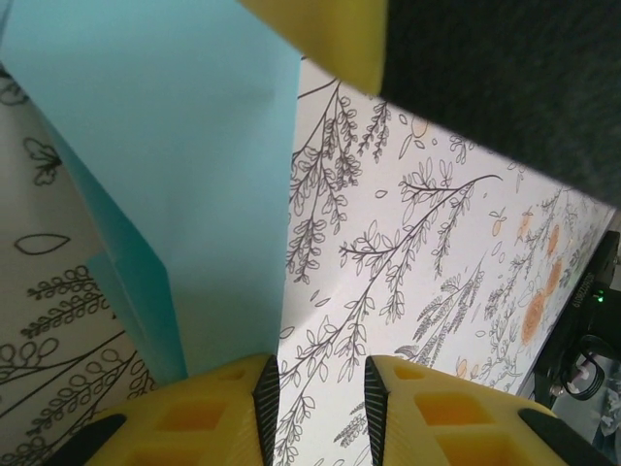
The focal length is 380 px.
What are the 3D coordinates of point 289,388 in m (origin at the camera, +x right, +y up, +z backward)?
(-0.007, -0.044, -0.108)

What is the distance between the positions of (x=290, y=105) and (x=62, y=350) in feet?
0.218

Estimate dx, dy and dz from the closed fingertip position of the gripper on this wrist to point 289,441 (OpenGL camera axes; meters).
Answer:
(-0.009, -0.028, -0.019)

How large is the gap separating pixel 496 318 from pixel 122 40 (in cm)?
22.0

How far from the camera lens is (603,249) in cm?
37.2

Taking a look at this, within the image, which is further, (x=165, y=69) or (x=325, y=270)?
(x=325, y=270)

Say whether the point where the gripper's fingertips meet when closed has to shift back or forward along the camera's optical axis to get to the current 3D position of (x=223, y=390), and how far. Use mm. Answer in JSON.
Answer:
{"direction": "back", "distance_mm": 22}

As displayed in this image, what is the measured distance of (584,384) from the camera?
0.318 meters

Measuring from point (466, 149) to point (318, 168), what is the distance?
0.080 meters

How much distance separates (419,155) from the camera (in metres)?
0.127

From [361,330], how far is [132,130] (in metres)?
0.092

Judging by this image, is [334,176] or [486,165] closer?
[334,176]

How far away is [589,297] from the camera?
33.9 cm

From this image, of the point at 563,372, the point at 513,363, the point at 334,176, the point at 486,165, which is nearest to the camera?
the point at 334,176

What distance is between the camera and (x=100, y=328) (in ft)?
0.226

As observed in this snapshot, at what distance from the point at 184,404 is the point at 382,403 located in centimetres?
3.7

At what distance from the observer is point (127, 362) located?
0.074m

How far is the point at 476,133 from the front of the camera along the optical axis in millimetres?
32

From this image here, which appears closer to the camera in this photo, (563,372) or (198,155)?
(198,155)

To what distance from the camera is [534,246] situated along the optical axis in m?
0.234

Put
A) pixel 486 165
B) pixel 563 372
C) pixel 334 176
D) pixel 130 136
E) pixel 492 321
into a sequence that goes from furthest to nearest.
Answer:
1. pixel 563 372
2. pixel 492 321
3. pixel 486 165
4. pixel 334 176
5. pixel 130 136

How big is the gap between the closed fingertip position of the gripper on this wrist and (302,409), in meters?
0.027

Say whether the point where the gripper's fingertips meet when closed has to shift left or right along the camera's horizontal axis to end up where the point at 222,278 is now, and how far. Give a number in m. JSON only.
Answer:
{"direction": "left", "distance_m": 0.022}

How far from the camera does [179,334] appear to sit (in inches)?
3.12

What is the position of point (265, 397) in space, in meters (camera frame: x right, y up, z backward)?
(-0.010, -0.034, -0.078)

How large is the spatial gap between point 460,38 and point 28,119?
0.060 metres

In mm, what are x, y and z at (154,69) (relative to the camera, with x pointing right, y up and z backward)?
(-27, 28, -65)
